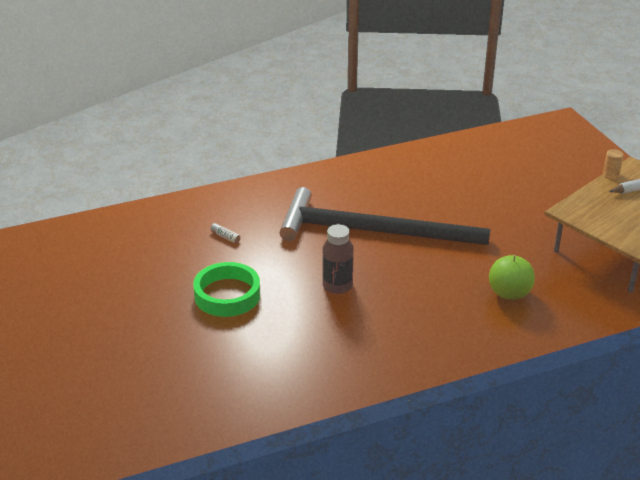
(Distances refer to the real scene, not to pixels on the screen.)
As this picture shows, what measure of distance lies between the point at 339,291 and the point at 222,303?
170 mm

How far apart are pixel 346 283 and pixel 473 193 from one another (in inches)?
12.97

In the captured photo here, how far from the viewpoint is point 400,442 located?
3.083ft

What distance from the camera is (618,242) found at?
58.17 inches

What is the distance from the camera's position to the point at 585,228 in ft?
4.936

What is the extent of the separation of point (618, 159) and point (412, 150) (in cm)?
37.3

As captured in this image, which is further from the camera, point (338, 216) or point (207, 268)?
point (338, 216)

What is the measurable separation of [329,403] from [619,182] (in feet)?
1.948

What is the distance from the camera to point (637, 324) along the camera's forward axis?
4.764 ft

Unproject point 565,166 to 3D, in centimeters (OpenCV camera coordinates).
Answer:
(41.2, -12.3, 177.9)

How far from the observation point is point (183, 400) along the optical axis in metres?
1.335

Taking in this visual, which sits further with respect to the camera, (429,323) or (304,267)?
(304,267)

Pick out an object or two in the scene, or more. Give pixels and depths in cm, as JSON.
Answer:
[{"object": "battery", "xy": [225, 233], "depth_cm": 160.4}, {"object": "bottle", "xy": [338, 260], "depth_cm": 147.1}]

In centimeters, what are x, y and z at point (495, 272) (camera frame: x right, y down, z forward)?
(24.4, 4.5, 147.2)

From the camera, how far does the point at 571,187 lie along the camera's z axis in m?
1.727

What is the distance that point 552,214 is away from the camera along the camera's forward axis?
153.3cm

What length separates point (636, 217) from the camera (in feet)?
5.008

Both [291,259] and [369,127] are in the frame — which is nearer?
[291,259]
